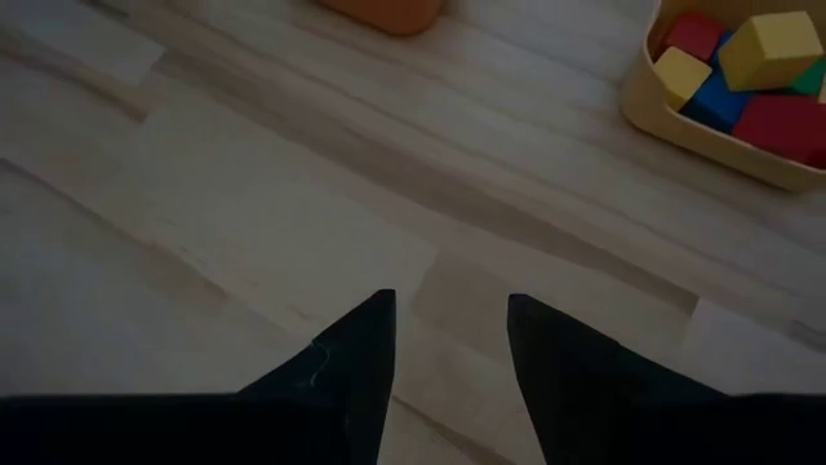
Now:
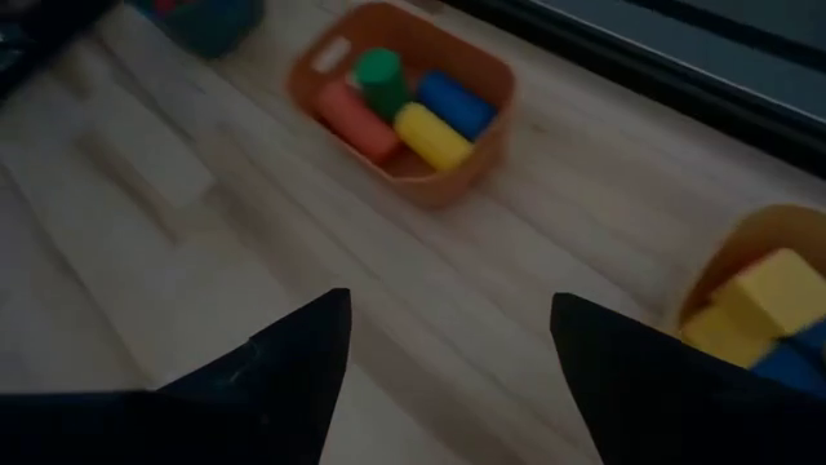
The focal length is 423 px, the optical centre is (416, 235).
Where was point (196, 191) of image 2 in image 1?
[149, 65]
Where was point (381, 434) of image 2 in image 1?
[409, 230]
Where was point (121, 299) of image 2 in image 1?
[91, 182]
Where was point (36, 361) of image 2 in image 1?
[2, 262]
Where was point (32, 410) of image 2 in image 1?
on the gripper
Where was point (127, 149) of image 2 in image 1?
[43, 36]
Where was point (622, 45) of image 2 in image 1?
out of view
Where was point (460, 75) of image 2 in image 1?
out of view
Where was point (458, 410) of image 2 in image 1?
[474, 194]
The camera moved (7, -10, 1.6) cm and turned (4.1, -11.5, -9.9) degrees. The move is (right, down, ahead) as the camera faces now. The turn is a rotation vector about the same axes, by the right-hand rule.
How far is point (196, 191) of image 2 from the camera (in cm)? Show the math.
Match in image 1: (149, 65)
Lens distortion: small
With the camera's turn undone = (149, 65) rotated by (-4.1, 11.5, 9.9) degrees = (286, 81)
Parallax in y = 81 - 191 = -110 px
Pixels from centre = 81 - 235 = -154 px
Depth = (focal length · move down - pixels from centre · move ahead) / parallax = (423 · (-10) - (-154) · 1.6) / (-110) = (-4230 - (-246.4)) / (-110) = -3983.6 / (-110) = 36.2 cm
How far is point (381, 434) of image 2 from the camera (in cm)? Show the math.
Match in image 1: (409, 230)
Lens distortion: small
With the camera's turn undone = (409, 230) rotated by (-4.1, 11.5, 9.9) degrees = (493, 267)
Parallax in y = 267 - 434 = -167 px
Pixels from centre = 267 - 235 = 32 px
Depth = (focal length · move down - pixels from centre · move ahead) / parallax = (423 · (-10) - 32 · 1.6) / (-167) = (-4230 - 51.2) / (-167) = -4281.2 / (-167) = 25.6 cm
